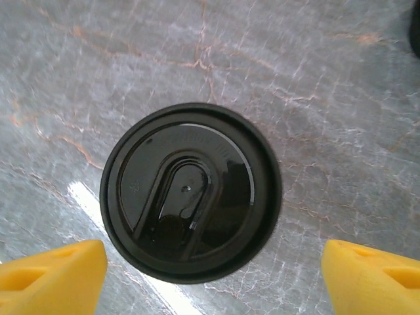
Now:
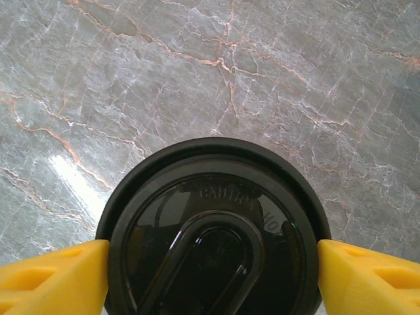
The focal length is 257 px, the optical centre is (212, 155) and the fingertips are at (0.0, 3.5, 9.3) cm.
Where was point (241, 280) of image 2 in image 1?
[209, 196]
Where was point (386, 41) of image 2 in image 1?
[337, 25]
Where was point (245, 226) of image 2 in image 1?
[203, 157]
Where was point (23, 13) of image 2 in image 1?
[39, 49]
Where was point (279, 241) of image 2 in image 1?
[231, 164]
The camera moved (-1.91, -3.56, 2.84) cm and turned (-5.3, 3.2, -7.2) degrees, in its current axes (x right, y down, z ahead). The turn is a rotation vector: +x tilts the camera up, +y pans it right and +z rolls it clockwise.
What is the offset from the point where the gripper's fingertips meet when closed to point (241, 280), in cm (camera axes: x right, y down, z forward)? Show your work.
Match in image 1: (209, 196)
Lens distortion: small
With the camera's turn undone = (209, 196) rotated by (5.3, -3.2, 7.2) degrees = (191, 170)
Shift in y = 170 - 280 = -110 px
Pixels from centre = 170 - 155 = 15 px
Depth = (focal length * move down - pixels from centre * move ahead) / shift = (257 * (-3.56) - 15 * 2.84) / (-110) = (-914.92 - 42.6) / (-110) = -957.52 / (-110) = 8.7 cm
Right of the camera = (x - centre x) * depth / focal length = (241 - 212) * 8.7 / 257 = 1.0 cm
Down from the camera = (y - centre y) * depth / focal length = (280 - 155) * 8.7 / 257 = 4.2 cm
Offset = (right, down, depth) - fingertips = (1.0, 4.2, 8.7) - (0.0, 3.5, 9.3) = (1.0, 0.7, -0.6) cm
Is that point where the fingertips would close? yes
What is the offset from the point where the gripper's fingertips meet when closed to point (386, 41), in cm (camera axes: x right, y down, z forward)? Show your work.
Match in image 1: (337, 25)
Lens distortion: small
With the camera's turn undone = (337, 25) rotated by (5.3, -3.2, 7.2) degrees = (342, 14)
Shift in x = 342 - 386 = -44 px
Pixels from centre = 342 - 212 = 130 px
Depth = (focal length * move right - pixels from centre * move ahead) / shift = (257 * (-1.91) - 130 * 2.84) / (-44) = (-490.87 - 369.2) / (-44) = -860.07 / (-44) = 19.5 cm
Right of the camera ~ 13.4 cm
Down from the camera ~ -8.8 cm
Offset = (right, down, depth) - fingertips = (13.4, -8.8, 19.5) - (0.0, 3.5, 9.3) = (13.4, -12.3, 10.2) cm
Is that point where the fingertips would close? no
